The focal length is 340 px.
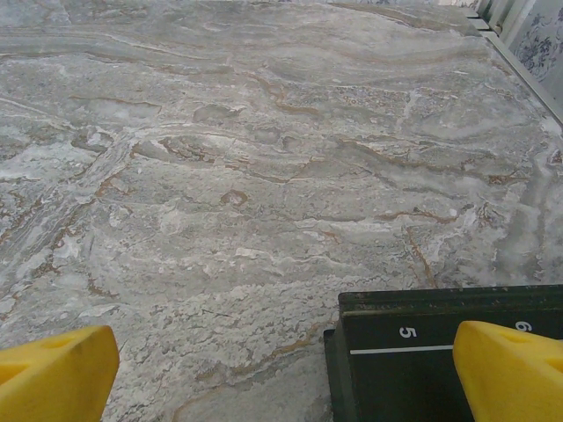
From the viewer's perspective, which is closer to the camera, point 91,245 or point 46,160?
point 91,245

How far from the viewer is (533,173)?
0.695ft

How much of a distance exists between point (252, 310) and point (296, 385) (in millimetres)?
36

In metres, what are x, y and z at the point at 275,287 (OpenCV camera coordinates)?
(-0.003, 0.036, 0.161)

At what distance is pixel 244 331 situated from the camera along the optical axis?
148 millimetres

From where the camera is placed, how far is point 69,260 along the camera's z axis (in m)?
0.164

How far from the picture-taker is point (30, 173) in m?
0.197

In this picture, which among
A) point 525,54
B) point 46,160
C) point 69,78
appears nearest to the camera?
point 46,160

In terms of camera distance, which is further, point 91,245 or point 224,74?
point 224,74

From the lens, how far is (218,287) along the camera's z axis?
160 millimetres

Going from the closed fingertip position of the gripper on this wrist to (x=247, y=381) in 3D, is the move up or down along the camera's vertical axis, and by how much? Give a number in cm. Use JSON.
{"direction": "down", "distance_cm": 3.3}

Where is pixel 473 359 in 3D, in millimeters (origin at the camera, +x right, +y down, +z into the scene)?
(48, 37, 86)

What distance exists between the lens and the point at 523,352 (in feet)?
0.234

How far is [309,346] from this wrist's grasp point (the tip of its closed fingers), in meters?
0.057

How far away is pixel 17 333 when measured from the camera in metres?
0.143

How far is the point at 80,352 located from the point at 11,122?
21.5 centimetres

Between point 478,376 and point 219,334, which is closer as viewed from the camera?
point 478,376

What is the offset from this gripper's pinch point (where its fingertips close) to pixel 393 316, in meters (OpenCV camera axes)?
(0.036, 0.000, 0.020)

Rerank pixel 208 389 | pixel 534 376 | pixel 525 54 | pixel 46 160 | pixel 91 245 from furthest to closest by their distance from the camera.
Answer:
pixel 525 54 → pixel 46 160 → pixel 91 245 → pixel 208 389 → pixel 534 376

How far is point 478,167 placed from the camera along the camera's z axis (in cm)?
21.4

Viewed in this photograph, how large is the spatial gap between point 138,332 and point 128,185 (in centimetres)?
8.6

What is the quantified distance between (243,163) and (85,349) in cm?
14.3

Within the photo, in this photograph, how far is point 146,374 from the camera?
0.445 feet

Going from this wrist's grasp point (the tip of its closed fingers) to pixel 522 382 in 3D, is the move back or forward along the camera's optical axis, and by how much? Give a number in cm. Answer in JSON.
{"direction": "back", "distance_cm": 2.5}

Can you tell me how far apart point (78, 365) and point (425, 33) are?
1.190ft

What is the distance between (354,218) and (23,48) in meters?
0.300

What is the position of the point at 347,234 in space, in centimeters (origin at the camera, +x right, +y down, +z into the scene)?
(3.4, 1.2, 18.0)
